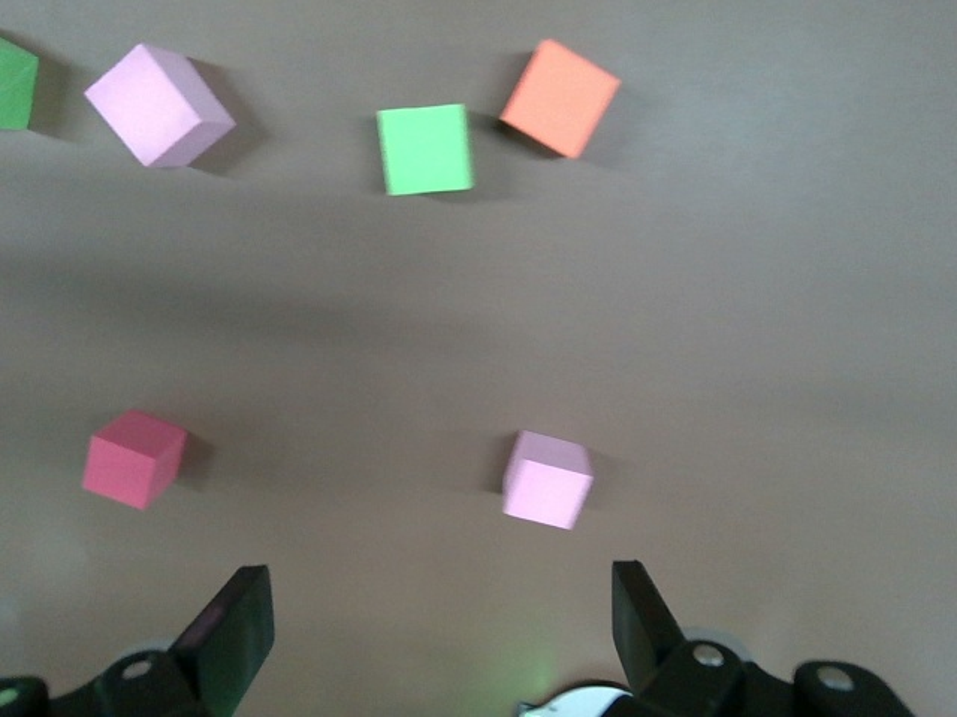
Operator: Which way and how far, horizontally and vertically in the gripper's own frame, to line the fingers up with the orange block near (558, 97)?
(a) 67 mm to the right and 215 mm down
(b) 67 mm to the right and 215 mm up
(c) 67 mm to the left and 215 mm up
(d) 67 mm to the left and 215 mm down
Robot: b
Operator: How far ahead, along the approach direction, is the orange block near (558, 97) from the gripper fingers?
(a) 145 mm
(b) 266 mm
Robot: b
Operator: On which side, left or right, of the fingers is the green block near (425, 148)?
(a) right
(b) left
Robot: b
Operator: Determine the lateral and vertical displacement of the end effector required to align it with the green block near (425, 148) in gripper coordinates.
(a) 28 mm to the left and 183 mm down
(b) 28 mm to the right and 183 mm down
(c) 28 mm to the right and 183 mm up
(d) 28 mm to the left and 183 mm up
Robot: d
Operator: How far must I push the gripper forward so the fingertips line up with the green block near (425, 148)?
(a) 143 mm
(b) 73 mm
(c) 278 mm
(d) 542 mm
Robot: c
